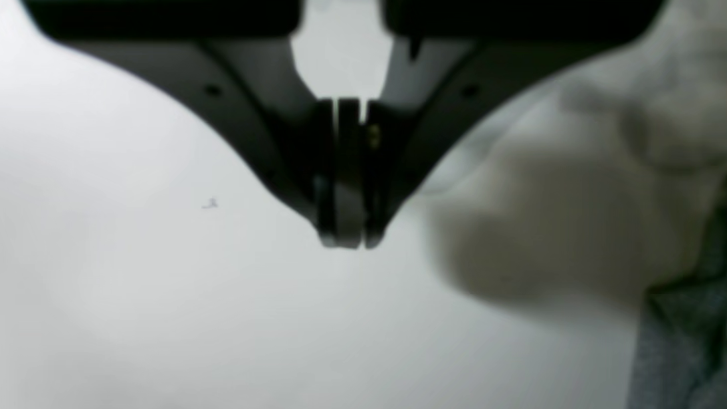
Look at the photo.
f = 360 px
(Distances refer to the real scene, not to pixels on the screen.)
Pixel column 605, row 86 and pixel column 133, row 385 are 26.4 cm apart.
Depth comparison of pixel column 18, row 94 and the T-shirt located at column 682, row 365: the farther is the T-shirt located at column 682, row 365.
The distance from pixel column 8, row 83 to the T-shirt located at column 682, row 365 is 35.4 cm.
